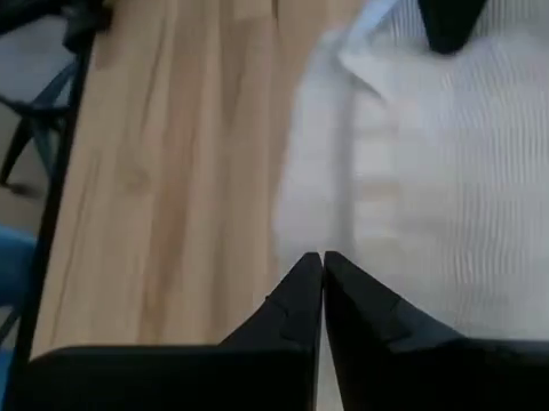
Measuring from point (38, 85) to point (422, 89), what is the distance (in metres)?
2.086

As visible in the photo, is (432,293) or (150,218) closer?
(432,293)

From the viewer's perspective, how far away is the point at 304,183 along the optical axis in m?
0.224

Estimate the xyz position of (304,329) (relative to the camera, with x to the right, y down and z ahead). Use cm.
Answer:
(0.5, 2.1, 6.1)

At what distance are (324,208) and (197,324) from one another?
0.104 meters

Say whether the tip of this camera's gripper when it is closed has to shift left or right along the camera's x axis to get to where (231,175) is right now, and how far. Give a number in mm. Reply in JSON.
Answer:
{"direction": "left", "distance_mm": 43}

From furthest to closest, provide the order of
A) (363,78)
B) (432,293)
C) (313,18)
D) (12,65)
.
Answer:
(12,65) > (313,18) > (363,78) > (432,293)

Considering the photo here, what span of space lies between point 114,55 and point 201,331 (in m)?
0.270

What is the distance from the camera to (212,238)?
24.0cm

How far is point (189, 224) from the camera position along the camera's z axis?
0.822 ft

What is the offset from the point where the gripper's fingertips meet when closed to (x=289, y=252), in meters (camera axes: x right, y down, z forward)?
(-0.006, 0.009, 0.106)

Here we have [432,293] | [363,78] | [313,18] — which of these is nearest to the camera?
[432,293]

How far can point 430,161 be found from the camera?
19.6 cm

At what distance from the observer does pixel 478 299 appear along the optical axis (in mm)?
168

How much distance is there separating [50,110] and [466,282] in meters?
1.663

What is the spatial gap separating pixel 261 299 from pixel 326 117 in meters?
0.119

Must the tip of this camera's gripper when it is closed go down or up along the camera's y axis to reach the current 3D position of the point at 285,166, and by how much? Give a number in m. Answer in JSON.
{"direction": "up", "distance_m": 0.044}

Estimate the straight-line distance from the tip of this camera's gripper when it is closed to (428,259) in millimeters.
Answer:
97

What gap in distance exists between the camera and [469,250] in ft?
0.576

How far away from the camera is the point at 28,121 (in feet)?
4.749

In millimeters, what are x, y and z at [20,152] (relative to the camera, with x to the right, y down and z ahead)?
(-1066, -223, 1579)

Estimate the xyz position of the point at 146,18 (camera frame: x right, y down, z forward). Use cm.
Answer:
(-11.8, -17.3, 34.5)

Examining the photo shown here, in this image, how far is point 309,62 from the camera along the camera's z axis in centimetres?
25.2

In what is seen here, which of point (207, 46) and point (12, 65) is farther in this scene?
point (12, 65)

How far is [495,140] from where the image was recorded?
0.609 feet

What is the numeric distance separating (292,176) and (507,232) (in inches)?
4.71

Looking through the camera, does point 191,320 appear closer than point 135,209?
Yes
